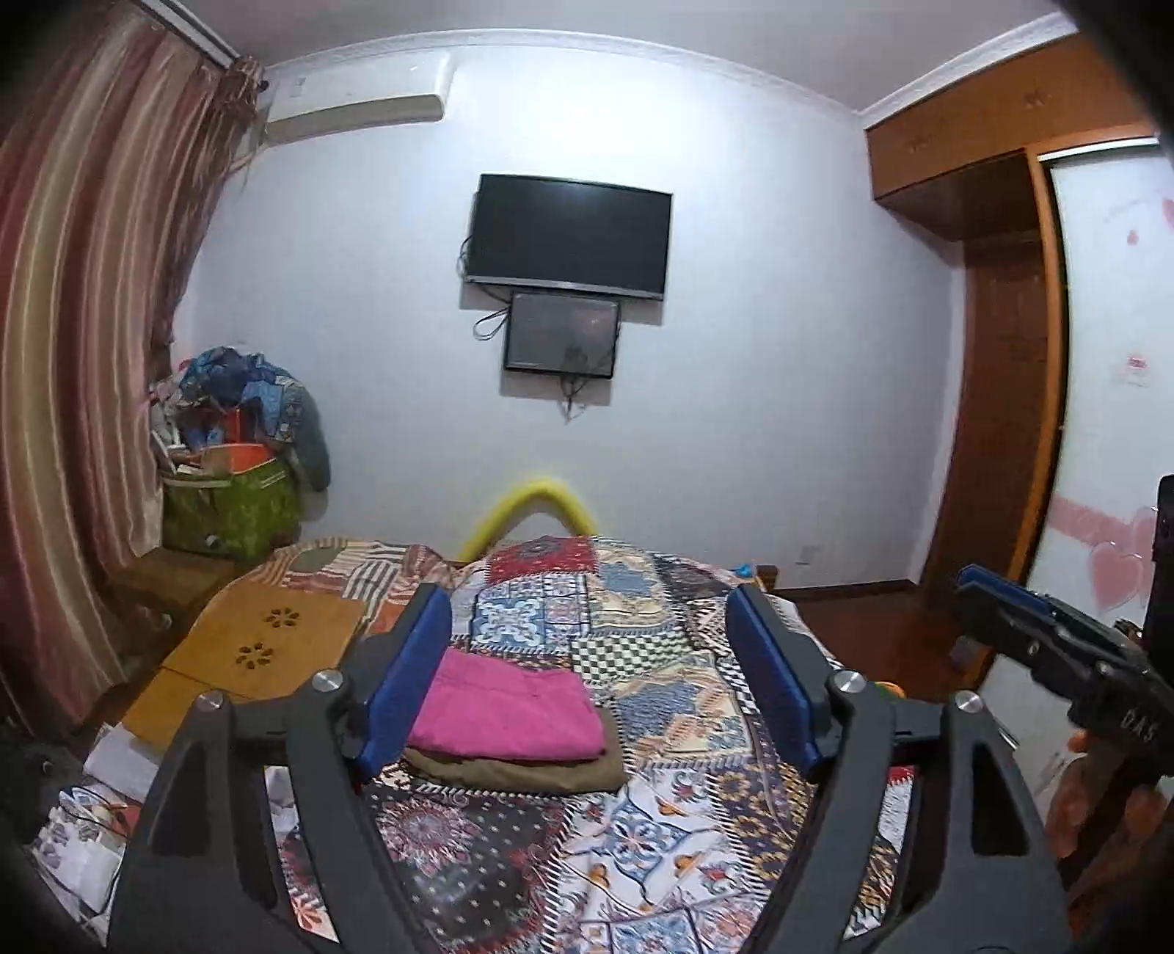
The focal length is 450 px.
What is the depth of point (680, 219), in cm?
156.2
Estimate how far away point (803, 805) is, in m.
0.38
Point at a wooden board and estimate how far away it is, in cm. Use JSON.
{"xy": [265, 646], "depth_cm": 62.8}
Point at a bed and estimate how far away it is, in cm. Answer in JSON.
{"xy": [661, 808], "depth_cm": 40.1}
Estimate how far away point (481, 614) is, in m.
0.81
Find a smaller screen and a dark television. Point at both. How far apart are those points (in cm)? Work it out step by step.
Smaller screen: pixel (562, 335), depth ~ 155.8 cm
Dark television: pixel (569, 235), depth ~ 147.3 cm
Difference across the image ~ 36.5 cm
Depth difference = 155.8 - 147.3 = 8.5 cm
Distance = sqrt(difference across the image**2 + depth difference**2) = sqrt(36.5**2 + 8.5**2) = 37.5 cm
